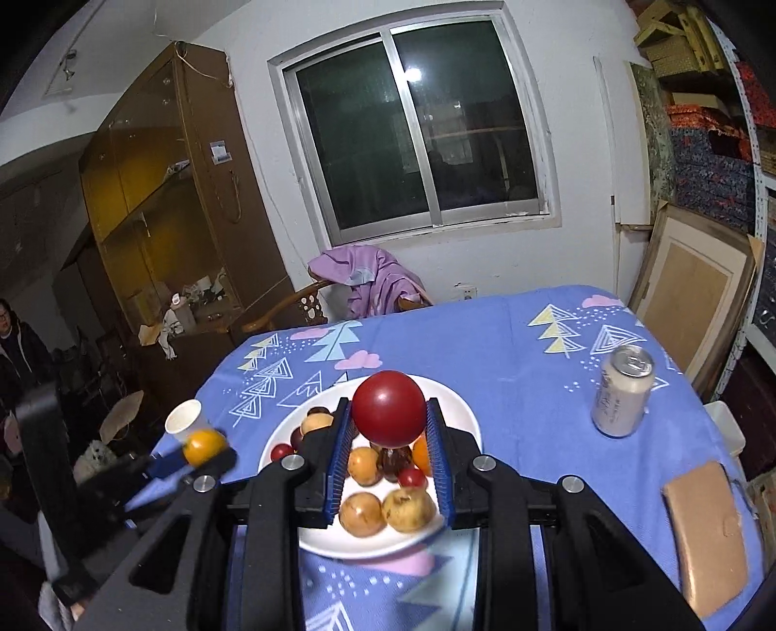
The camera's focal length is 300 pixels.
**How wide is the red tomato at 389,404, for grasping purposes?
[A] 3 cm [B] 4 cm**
A

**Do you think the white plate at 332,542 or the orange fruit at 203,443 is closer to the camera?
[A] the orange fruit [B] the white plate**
A

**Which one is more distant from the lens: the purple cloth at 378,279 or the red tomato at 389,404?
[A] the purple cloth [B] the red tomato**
A

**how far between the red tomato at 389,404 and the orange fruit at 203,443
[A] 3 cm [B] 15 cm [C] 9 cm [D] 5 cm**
B

